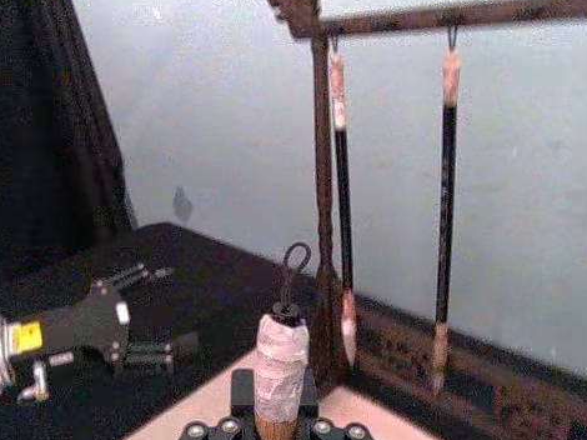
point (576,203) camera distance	17 in
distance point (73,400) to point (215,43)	19 in
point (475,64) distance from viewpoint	18 in
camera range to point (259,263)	30 in
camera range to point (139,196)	40 in
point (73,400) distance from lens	20 in
